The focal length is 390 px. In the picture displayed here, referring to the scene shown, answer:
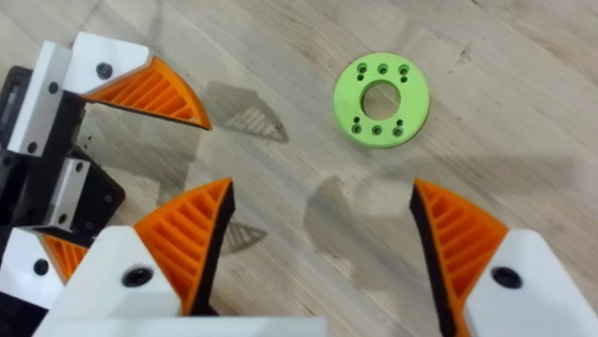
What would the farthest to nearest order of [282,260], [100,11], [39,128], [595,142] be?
[100,11] > [282,260] > [595,142] > [39,128]

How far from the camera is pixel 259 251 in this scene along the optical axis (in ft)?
1.361

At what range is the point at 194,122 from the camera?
0.252m

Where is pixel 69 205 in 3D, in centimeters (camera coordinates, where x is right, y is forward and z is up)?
(-14.9, 26.0, -2.4)

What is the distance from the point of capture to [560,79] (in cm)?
33.6

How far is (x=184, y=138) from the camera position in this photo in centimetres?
42.9

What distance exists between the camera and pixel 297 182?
401 millimetres

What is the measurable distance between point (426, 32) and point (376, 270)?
232 millimetres

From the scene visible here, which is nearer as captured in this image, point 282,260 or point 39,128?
point 39,128

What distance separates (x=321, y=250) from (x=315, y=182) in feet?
0.227

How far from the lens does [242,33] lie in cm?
40.6

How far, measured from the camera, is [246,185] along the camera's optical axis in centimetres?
41.4

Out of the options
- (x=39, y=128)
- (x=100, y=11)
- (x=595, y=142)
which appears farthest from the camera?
(x=100, y=11)

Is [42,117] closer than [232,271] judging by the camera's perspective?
Yes

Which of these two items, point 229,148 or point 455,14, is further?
point 229,148

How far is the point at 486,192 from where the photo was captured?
0.357 m

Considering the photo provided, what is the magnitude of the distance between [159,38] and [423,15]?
275 mm

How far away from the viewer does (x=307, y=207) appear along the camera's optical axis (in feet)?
1.311

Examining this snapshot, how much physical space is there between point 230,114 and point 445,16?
0.230m

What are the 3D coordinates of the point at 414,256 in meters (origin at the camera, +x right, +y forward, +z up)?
(0.111, 0.376, -0.085)

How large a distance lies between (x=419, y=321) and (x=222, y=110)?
0.953ft

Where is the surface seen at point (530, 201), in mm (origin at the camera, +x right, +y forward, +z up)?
(209, 348, -30)

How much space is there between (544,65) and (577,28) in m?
0.039
